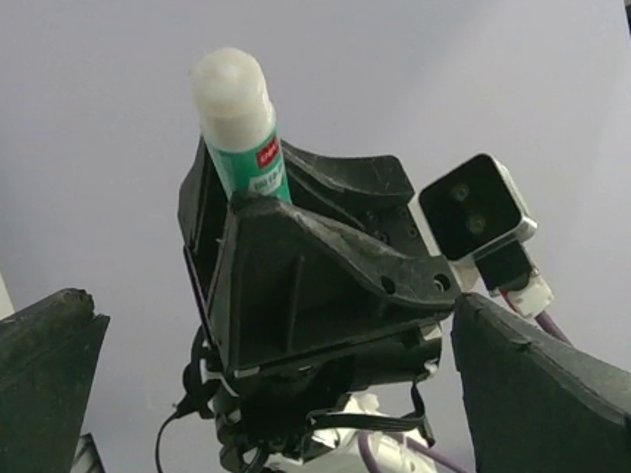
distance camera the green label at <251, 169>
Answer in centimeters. 16.9 cm
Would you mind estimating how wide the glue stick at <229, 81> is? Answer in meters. 0.018 m
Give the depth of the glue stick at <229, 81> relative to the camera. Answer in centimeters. 14.6 cm
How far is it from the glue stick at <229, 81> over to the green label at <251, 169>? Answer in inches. 1.2 in
